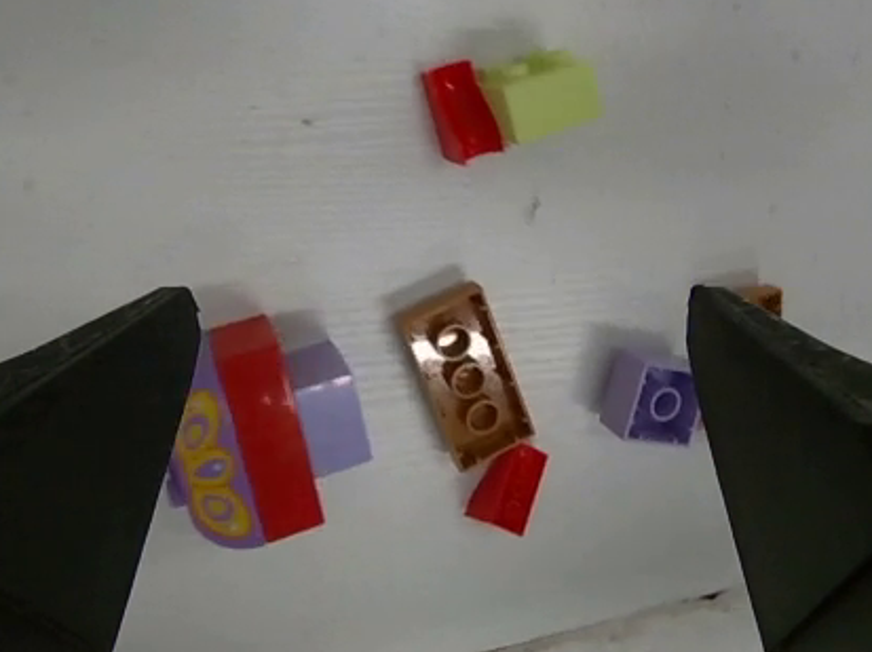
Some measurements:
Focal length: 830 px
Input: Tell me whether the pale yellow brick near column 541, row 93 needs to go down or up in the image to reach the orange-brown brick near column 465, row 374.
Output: Down
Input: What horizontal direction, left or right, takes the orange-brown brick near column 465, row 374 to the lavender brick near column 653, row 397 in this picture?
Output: Right
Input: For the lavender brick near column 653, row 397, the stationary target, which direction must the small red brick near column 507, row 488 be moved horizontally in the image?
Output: Right
